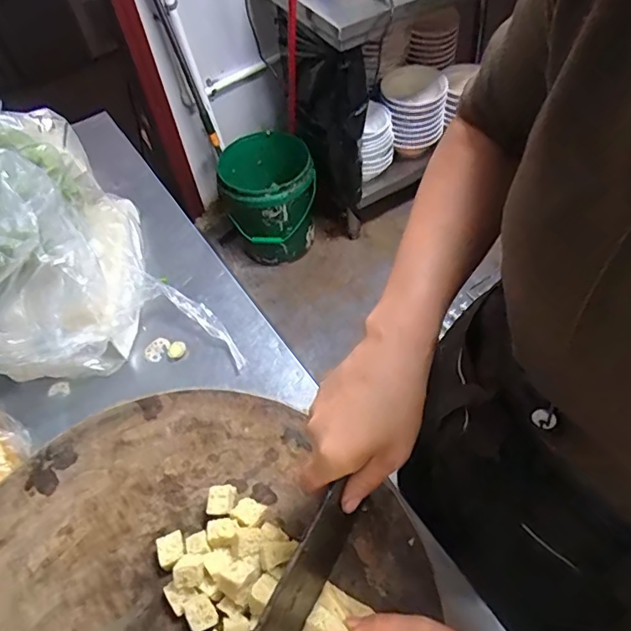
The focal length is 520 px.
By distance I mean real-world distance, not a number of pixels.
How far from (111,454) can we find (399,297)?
0.355 meters

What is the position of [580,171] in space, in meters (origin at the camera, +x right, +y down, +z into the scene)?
(0.125, -0.068, 0.246)

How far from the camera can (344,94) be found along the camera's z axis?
1.366 metres

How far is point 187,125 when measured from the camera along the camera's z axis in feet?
5.359

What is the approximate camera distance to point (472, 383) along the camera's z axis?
469 millimetres

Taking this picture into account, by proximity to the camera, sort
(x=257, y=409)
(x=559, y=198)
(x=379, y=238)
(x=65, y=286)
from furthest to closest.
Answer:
(x=379, y=238), (x=65, y=286), (x=257, y=409), (x=559, y=198)

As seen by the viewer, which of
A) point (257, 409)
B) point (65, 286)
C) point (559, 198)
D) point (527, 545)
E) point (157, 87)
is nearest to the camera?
point (559, 198)

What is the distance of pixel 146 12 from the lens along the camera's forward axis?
52.87 inches

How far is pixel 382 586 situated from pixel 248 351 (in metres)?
0.335

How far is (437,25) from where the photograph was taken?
157.3 centimetres

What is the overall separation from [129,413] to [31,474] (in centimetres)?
11.0

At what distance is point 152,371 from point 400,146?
122.0cm

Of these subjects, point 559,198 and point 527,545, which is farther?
point 527,545

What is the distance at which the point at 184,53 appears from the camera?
57.01 inches

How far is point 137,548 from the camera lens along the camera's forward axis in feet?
1.600

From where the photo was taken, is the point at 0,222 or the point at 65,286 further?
the point at 65,286

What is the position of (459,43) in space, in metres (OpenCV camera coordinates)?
(0.456, -0.866, 1.664)

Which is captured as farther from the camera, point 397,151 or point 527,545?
point 397,151

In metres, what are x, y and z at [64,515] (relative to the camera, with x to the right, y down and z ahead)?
(-0.245, 0.195, 0.510)

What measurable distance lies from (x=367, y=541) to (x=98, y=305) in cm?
43.3

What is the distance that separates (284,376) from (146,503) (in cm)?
22.5

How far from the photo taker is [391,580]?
45.0 centimetres

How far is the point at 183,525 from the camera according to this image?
0.500 meters
